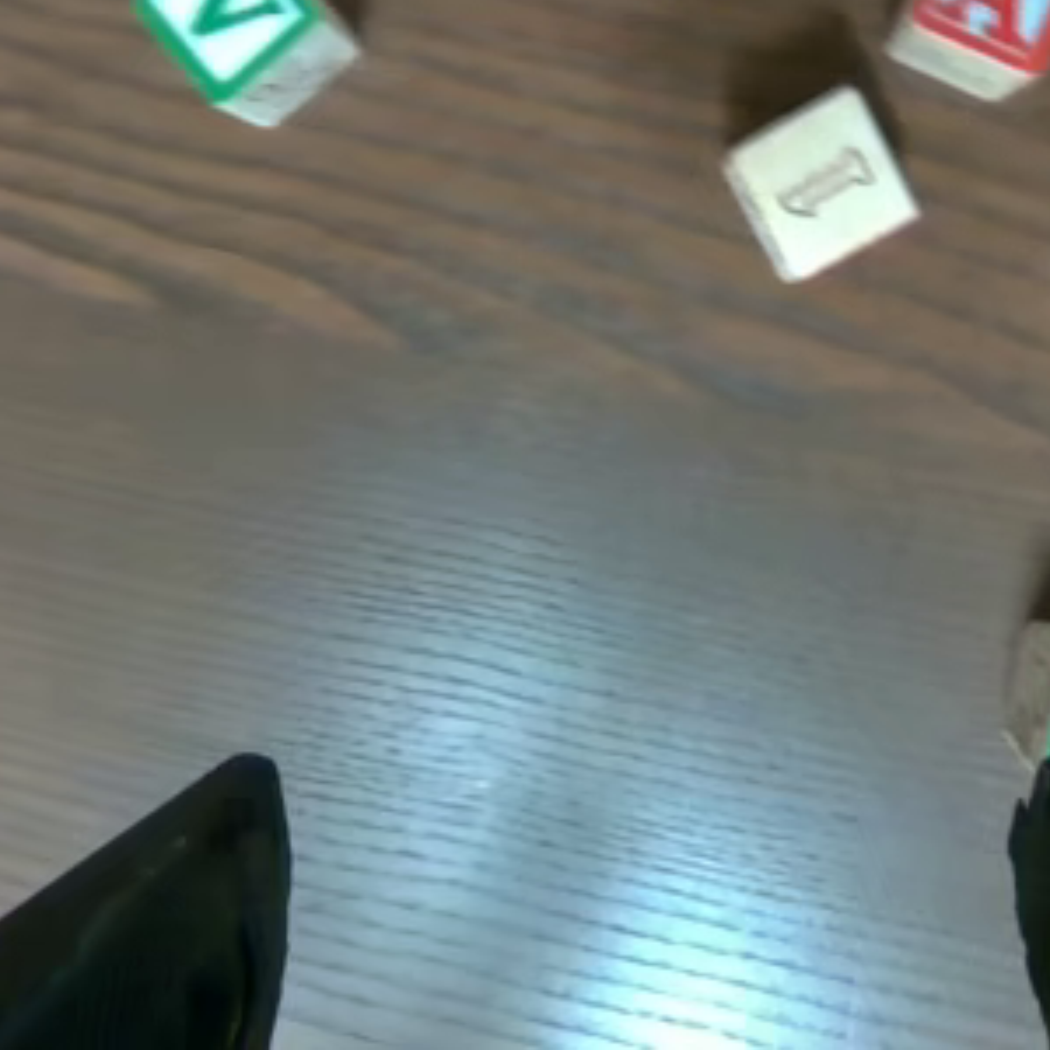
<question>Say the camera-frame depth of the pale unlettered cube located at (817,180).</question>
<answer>About 23.6 cm</answer>
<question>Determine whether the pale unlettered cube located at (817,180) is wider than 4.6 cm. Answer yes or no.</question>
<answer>No</answer>
